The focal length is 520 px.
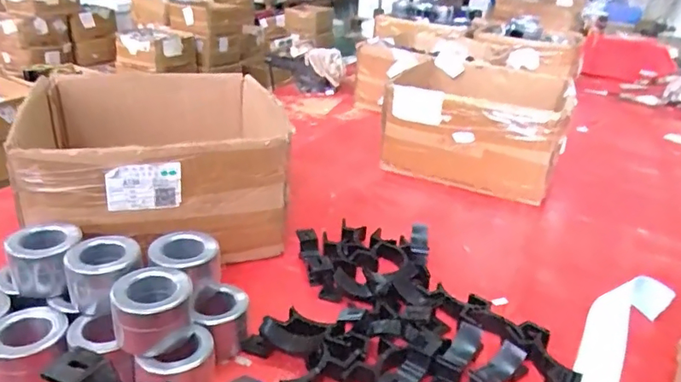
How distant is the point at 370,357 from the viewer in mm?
559

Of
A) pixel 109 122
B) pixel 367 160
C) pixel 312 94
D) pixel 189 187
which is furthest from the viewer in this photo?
pixel 312 94

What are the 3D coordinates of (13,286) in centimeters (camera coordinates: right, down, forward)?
(-34.7, 10.2, 55.2)

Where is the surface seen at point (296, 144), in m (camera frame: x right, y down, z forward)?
(-0.099, -0.105, 1.172)

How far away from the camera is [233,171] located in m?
0.644

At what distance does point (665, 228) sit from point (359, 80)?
33.37 inches

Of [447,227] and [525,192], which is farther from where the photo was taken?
[525,192]

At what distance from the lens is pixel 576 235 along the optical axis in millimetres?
845

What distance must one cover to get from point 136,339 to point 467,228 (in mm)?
523

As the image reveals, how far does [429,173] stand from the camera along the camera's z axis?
986 mm

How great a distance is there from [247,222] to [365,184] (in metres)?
0.335

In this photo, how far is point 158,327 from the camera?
0.506 metres

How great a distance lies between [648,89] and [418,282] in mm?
1649

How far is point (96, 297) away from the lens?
1.768 feet

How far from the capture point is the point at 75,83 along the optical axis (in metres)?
0.886

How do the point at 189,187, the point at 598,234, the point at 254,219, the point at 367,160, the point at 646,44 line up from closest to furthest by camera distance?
1. the point at 189,187
2. the point at 254,219
3. the point at 598,234
4. the point at 367,160
5. the point at 646,44

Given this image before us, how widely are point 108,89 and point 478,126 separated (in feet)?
2.131

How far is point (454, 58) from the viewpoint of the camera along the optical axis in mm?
1205

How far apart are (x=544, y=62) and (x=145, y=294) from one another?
1414 millimetres

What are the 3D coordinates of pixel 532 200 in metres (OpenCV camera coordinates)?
(0.343, 0.017, 0.928)

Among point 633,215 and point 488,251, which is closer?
point 488,251

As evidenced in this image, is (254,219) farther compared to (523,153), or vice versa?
(523,153)

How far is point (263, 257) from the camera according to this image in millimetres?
719
